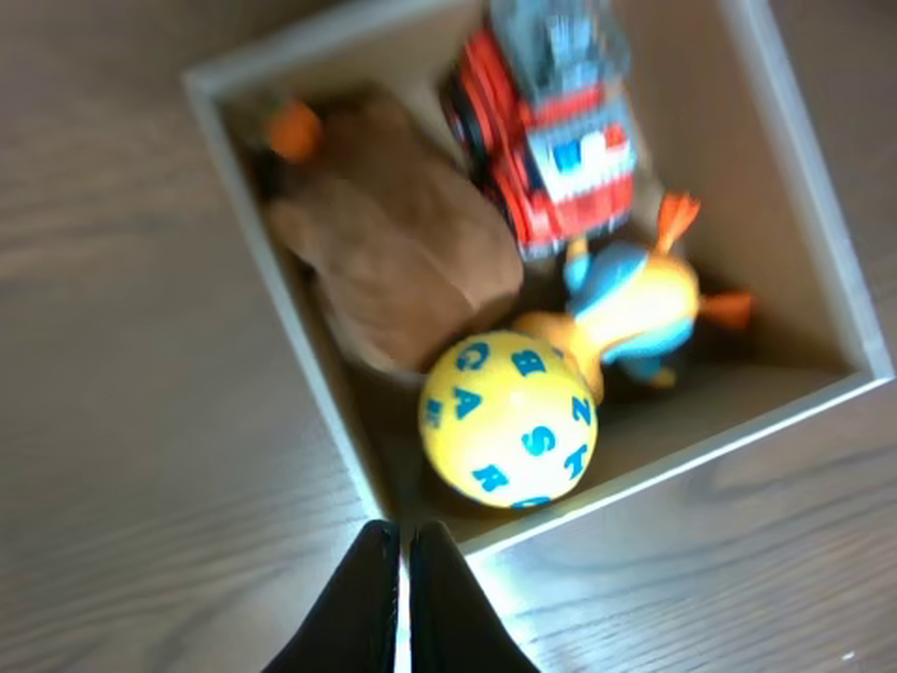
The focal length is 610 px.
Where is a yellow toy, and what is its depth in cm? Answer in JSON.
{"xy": [509, 421], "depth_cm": 20.1}
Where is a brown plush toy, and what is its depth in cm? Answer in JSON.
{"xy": [380, 215], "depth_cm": 21.8}
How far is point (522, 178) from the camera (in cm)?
25.0
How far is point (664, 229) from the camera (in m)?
0.269
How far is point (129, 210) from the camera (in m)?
0.297
